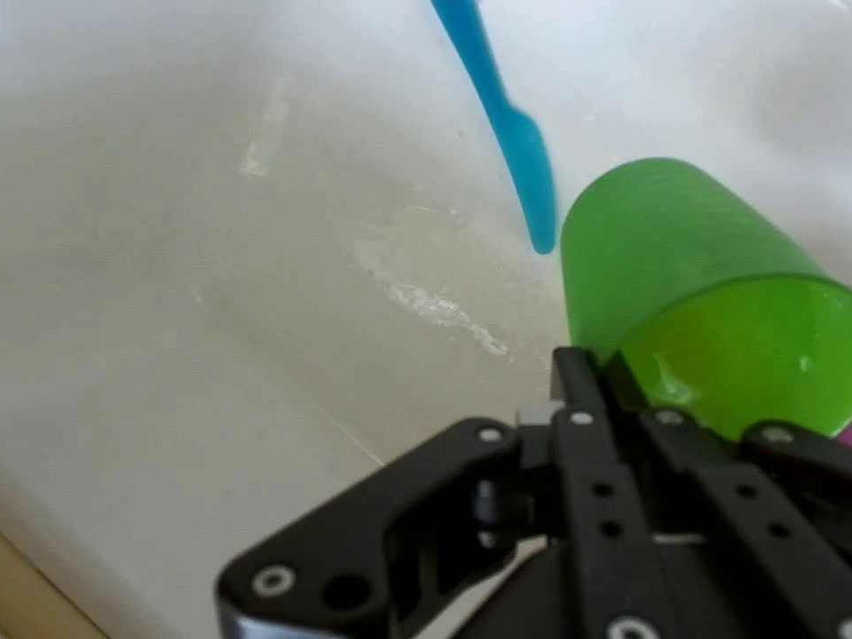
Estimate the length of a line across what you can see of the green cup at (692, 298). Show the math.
True size ≈ 9.7 cm
Endpoints: (572, 207), (851, 419)
Size in pixels = √((851 − 572)² + (419 − 207)²) = 350 px
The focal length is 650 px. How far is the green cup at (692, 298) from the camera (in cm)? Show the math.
Distance = focal length × true size / size in pixels = 650 × 9.7 / 350 = 18.0 cm
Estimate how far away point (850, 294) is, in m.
0.149
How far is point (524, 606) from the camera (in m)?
0.083
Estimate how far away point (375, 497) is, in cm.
10.2
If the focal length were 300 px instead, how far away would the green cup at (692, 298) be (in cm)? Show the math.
Distance = focal length × true size / size in pixels = 300 × 9.7 / 350 = 8.3 cm
